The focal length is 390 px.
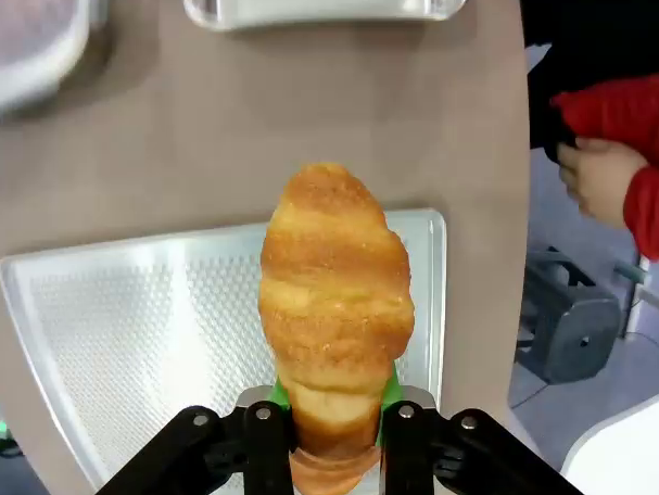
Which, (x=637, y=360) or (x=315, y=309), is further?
(x=637, y=360)

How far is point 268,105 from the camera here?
27.5cm

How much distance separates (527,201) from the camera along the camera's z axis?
0.310m

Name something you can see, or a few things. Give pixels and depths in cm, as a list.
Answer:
- golden-brown croissant [336, 301]: 10.2 cm

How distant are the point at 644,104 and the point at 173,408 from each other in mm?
541

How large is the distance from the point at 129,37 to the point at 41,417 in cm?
40.9

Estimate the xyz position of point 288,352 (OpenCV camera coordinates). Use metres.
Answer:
(-0.011, 0.028, 0.103)

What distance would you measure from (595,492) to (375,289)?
68.2 centimetres

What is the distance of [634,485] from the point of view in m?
0.472

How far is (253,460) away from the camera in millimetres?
80

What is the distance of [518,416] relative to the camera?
1.489 metres

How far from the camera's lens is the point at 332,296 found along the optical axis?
10.3cm

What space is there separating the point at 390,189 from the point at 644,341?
2.011 m

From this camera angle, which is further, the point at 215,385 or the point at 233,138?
the point at 215,385

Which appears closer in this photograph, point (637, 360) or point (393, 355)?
point (393, 355)

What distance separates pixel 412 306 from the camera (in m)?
0.114

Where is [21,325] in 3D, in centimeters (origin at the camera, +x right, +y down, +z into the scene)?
(-30.6, 7.5, 29.8)

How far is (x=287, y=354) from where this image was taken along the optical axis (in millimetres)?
104
